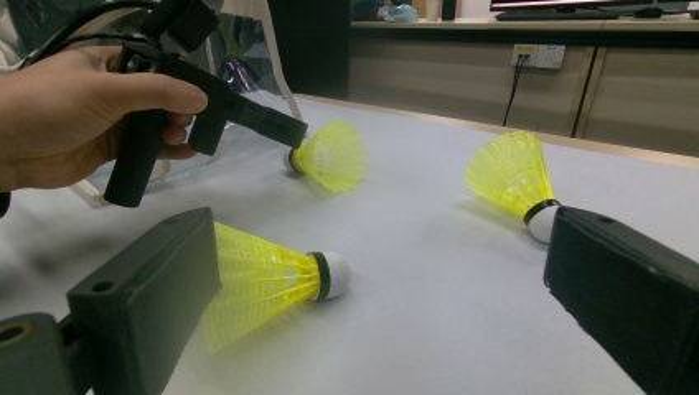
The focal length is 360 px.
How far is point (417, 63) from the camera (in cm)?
161.5
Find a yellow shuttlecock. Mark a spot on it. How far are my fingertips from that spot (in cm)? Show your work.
Where the fingertips would meet: pixel (377, 224), depth ≈ 11.2 cm
Yellow shuttlecock: pixel (328, 158), depth ≈ 34.8 cm
Forward = object depth - fingertip depth = 34.8 - 11.2 = 23.6 cm
Right of the fingertips ≈ -2.8 cm
Down from the fingertips ≈ -4.7 cm
Distance = sqrt(forward^2 + right^2 + down^2) = sqrt(23.6^2 + (-2.8)^2 + (-4.7)^2) = 24.2 cm
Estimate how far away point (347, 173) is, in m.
0.344
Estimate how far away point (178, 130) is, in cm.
26.1
